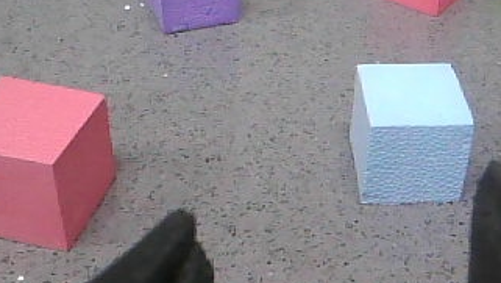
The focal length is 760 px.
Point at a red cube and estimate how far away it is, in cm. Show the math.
Pixel: (30, 160)
Endpoints: (11, 238), (42, 83)
Apparent size = sqrt((42 - 11)^2 + (238 - 83)^2) = 158 px
Real size ≈ 8.2 cm
Depth = focal length * real size / apparent size = 760 * 8.2 / 158 = 39.4 cm
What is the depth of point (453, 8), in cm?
63.9
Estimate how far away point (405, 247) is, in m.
0.417
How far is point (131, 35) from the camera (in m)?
0.573
